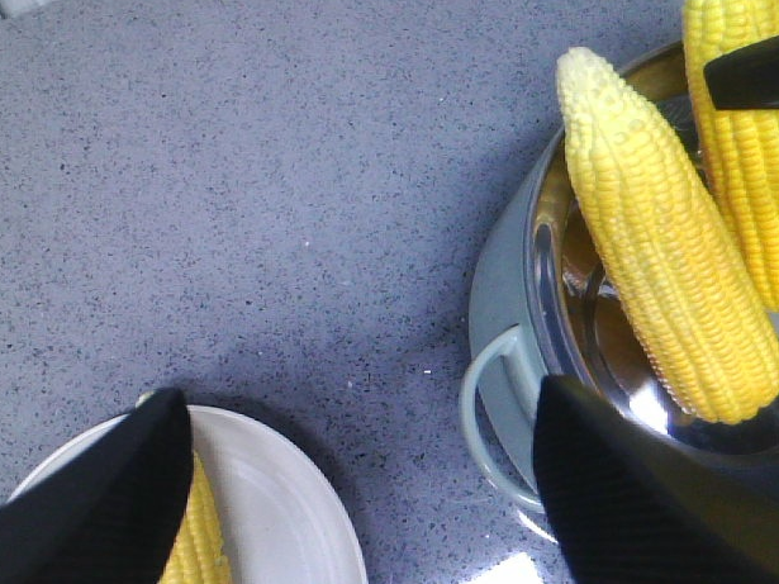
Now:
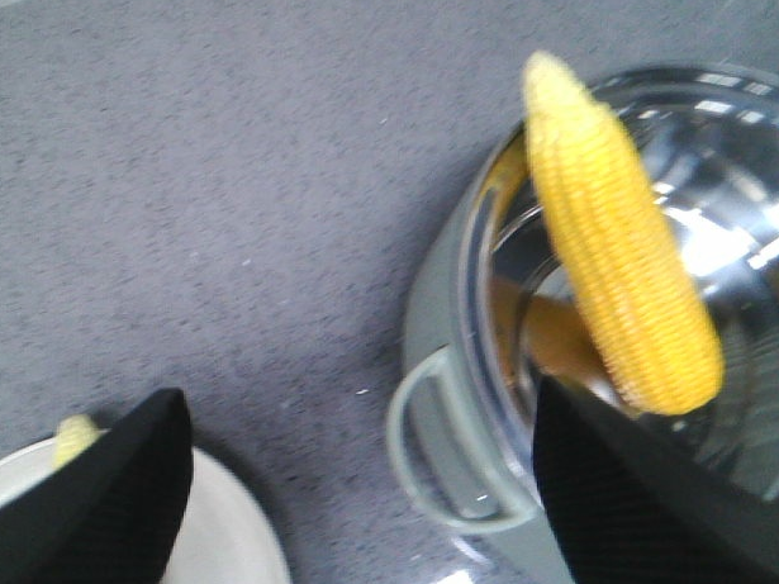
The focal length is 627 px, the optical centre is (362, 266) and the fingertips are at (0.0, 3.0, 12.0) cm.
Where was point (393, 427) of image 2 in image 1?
[465, 409]
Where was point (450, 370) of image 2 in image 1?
[522, 349]
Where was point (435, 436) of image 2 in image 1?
[508, 416]
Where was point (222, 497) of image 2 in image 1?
[291, 472]
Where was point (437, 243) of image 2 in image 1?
[502, 222]
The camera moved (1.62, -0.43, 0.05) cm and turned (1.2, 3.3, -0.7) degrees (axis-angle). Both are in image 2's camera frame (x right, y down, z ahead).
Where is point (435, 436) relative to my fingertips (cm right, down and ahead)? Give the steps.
Match in image 1: (508, 416)
Lens distortion: small
Without the rotation = (508, 416) rotated by (-1.2, -3.3, 0.7) degrees = (469, 430)
Disparity in x = 469 - 435 = 34 px
Pixels from centre = 469 - 362 = 107 px
Depth = (focal length · move right - pixels from centre · move ahead) / disparity = (627 · 1.62 - 107 · 0.05) / 34 = (1015.74 - 5.35) / 34 = 1010.39 / 34 = 29.7 cm
Right of the camera = (x - centre x) · depth / focal length = (435 - 362) · 29.7 / 627 = 3.5 cm
Down from the camera = (y - centre y) · depth / focal length = (436 - 266) · 29.7 / 627 = 8.1 cm
Offset = (right, down, depth) - fingertips = (3.5, 8.1, 29.7) - (0.0, 3.0, 12.0) = (3.5, 5.1, 17.7) cm
Between the fingers? no
